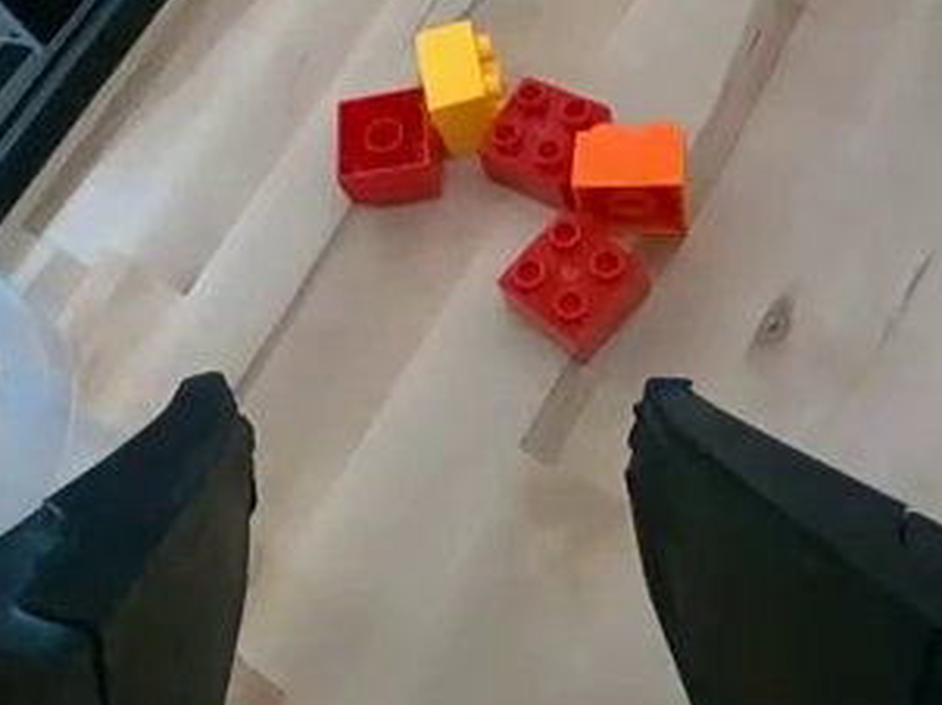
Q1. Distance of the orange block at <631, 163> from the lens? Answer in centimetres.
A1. 29.3 centimetres

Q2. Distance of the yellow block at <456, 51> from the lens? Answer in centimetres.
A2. 33.2 centimetres

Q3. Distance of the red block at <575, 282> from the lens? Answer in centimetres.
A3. 29.7 centimetres

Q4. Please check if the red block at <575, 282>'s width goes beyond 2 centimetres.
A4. yep

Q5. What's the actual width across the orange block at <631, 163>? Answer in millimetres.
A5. 31 millimetres

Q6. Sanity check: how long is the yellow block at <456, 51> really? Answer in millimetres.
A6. 41 millimetres

